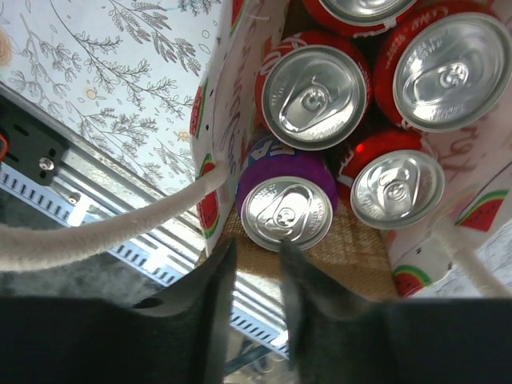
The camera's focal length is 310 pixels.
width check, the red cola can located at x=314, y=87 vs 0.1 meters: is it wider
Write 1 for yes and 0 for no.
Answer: 0
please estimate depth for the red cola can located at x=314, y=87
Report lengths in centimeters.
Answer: 16.0 centimeters
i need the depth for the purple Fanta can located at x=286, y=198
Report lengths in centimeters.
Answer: 18.3 centimeters
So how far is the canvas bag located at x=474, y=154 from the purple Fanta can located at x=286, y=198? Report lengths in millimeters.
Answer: 124 millimeters
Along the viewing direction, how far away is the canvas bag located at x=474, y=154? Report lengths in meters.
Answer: 0.197 meters
